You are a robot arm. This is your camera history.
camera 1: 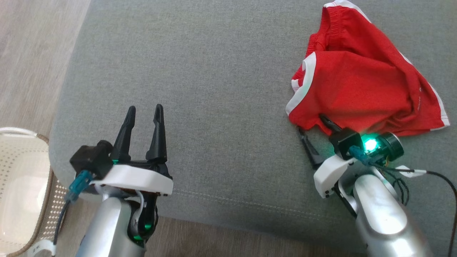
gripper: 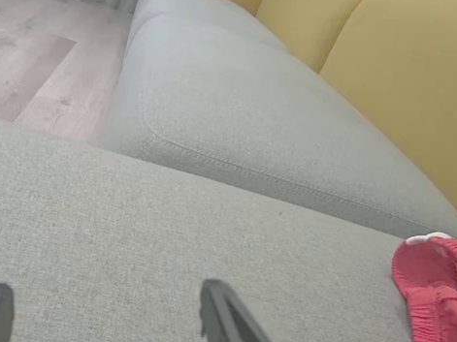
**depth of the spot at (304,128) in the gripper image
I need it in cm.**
83 centimetres

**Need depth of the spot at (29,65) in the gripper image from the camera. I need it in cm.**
180 centimetres

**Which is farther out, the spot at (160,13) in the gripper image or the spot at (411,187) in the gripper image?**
the spot at (160,13) in the gripper image

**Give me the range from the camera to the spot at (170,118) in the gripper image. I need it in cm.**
71 centimetres

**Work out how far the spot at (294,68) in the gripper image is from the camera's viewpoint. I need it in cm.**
134 centimetres

